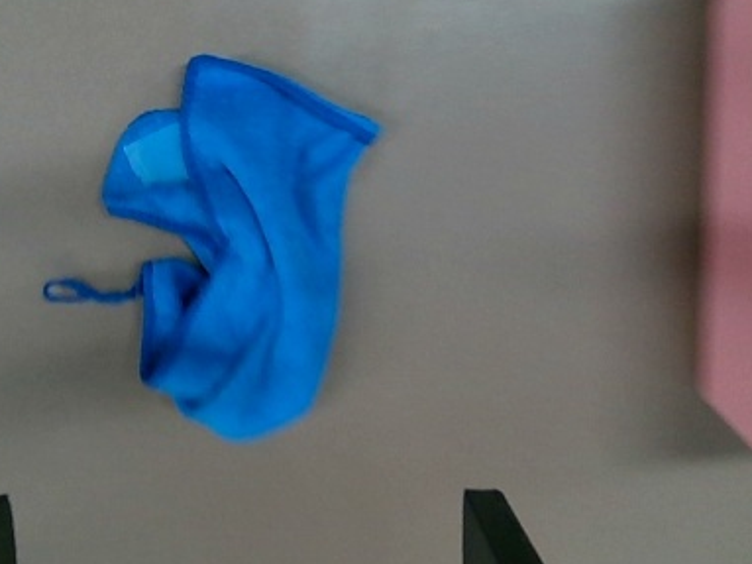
Horizontally, the blue cloth trash falls on this side of the gripper in the photo: left
best vertical move in the frame to get closer to the blue cloth trash: up
